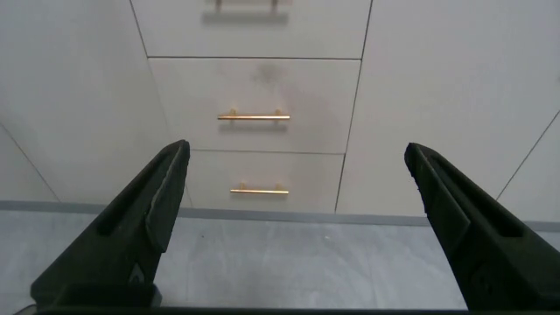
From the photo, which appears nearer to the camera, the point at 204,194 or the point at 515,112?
the point at 515,112

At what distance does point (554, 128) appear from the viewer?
0.645 m

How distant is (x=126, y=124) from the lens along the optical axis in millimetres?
672

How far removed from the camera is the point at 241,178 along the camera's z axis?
780mm

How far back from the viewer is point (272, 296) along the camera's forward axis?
71.2 centimetres

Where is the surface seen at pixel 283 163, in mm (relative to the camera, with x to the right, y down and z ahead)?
(13, 18, 738)

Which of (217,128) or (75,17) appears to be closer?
(75,17)

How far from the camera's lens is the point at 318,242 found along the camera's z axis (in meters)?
0.824

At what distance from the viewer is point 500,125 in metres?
0.647

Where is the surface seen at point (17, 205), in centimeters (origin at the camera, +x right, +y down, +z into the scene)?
(-82.9, 15.6, 90.3)

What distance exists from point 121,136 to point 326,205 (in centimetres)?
58.5

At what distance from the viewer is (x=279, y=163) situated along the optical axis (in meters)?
0.738

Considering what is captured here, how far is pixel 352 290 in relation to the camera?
718mm

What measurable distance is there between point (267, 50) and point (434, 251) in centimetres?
70.7

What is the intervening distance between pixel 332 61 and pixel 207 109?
28.5 centimetres

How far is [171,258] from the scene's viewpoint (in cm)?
79.7

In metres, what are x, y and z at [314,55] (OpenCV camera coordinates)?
(0.069, -0.194, 0.551)

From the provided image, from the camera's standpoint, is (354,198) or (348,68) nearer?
(348,68)

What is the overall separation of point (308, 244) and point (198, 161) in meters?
0.387

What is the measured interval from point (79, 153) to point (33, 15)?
346mm

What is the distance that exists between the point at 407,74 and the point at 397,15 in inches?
4.72
